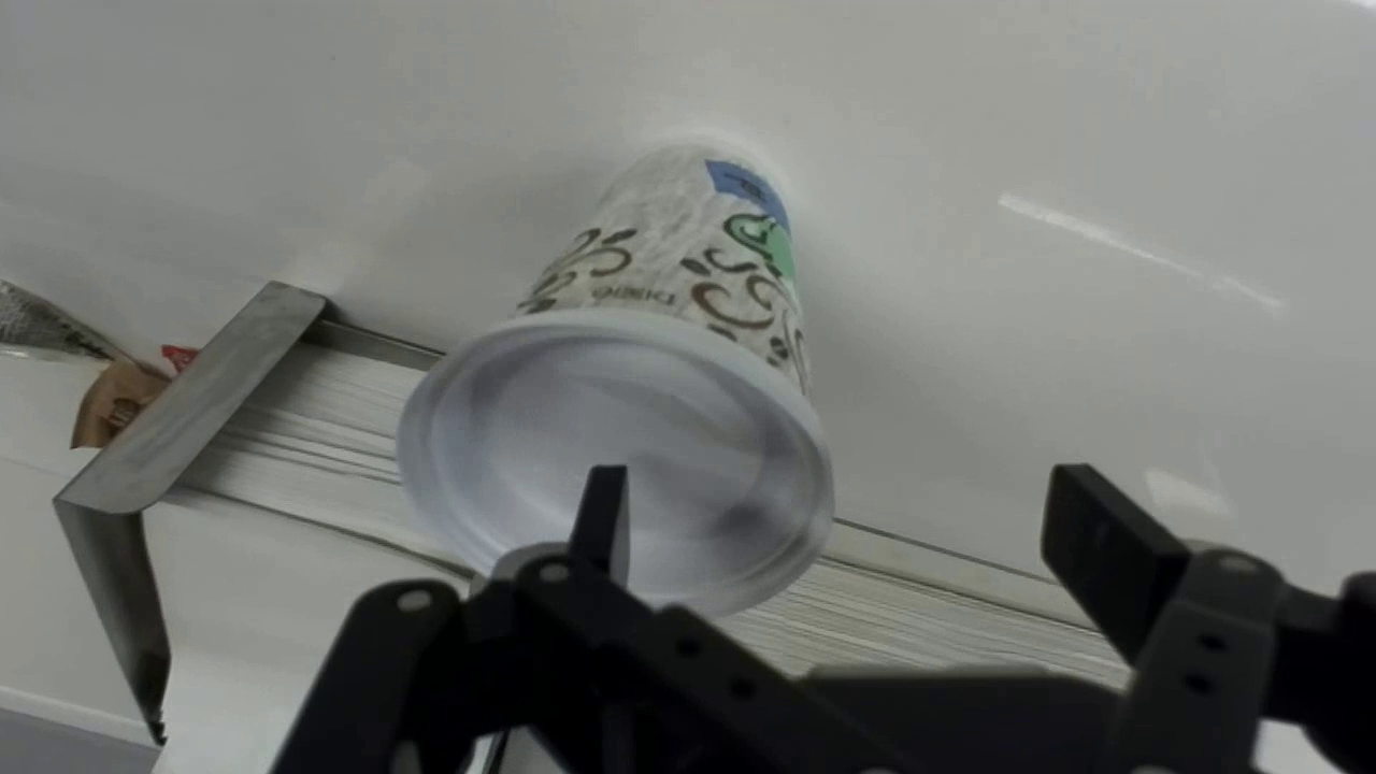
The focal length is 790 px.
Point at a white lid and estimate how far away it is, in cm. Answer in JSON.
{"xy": [645, 429], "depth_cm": 17.7}
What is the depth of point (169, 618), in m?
0.27
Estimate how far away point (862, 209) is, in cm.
24.6
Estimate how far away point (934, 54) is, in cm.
21.4
